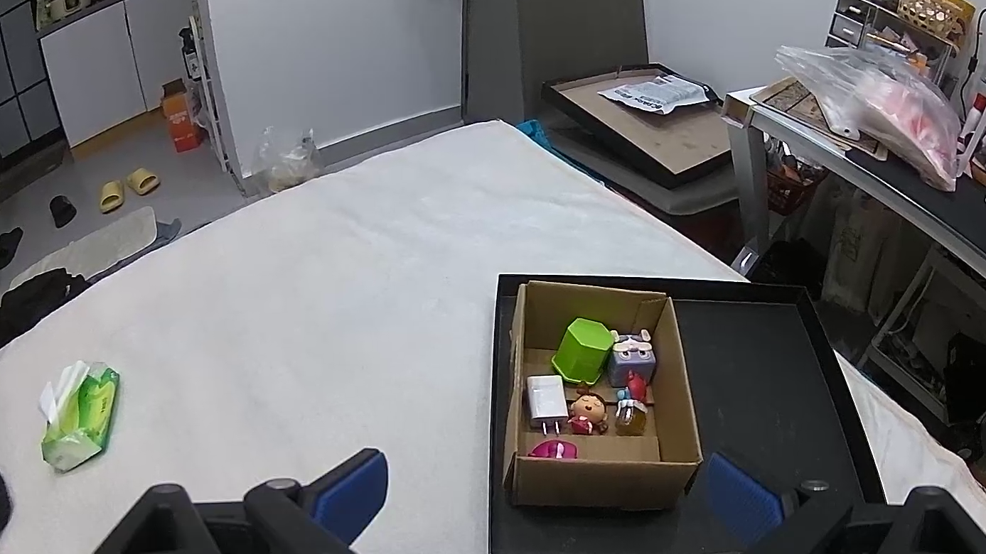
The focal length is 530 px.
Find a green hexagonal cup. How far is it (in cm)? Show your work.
Position in the image: (582, 349)
Endpoints: (568, 382), (599, 322)
Apparent size = √((599 - 568)² + (382 - 322)²) = 68 px
True size ≈ 6.8 cm
Depth = focal length · true size / apparent size = 530 · 6.8 / 68 = 53.0 cm
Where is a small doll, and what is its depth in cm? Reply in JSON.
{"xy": [589, 408], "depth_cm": 50.4}
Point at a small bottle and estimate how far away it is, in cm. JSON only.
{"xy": [630, 413], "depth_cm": 50.1}
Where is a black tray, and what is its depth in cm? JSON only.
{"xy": [762, 367], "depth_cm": 59.6}
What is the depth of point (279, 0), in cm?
121.7
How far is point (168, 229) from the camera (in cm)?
139.8
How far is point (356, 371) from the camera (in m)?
0.548
